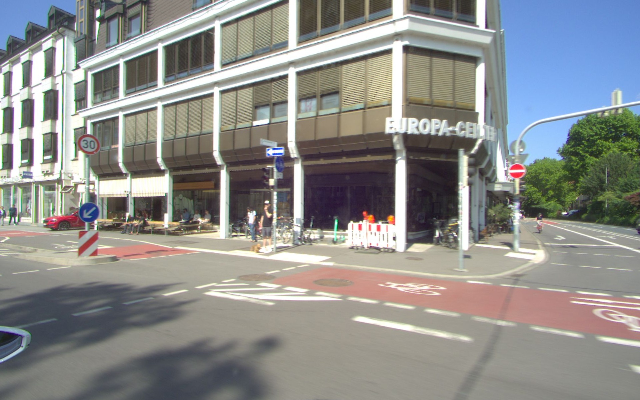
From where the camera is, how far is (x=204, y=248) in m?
13.2

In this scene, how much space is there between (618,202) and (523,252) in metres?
51.1

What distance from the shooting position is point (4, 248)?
1339 centimetres

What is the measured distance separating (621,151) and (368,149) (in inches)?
3268

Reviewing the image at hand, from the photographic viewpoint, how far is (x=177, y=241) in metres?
15.9

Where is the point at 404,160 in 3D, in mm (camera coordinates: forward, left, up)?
(12243, -3129, 1635)

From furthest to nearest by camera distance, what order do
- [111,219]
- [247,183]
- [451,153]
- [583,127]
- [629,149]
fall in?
[583,127] → [629,149] → [111,219] → [247,183] → [451,153]

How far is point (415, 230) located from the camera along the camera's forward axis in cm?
1630

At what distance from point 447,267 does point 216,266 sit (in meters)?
6.62

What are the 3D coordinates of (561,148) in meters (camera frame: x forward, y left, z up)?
(79.93, -58.80, 13.43)

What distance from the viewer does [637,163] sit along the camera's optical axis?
194 ft

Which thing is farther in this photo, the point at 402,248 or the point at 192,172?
the point at 192,172

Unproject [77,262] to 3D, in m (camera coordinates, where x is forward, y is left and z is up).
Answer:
(9.22, 6.84, -1.52)

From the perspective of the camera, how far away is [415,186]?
1630 cm

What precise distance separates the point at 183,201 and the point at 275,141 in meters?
11.1

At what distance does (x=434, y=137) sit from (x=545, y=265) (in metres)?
5.52

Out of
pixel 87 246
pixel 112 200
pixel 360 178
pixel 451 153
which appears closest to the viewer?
pixel 87 246

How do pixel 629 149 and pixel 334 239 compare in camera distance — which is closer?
pixel 334 239

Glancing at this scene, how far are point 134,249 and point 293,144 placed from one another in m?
7.56

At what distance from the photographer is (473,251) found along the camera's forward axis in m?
13.1

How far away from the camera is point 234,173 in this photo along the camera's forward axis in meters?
20.0

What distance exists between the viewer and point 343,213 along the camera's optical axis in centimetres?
1868

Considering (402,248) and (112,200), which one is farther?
(112,200)
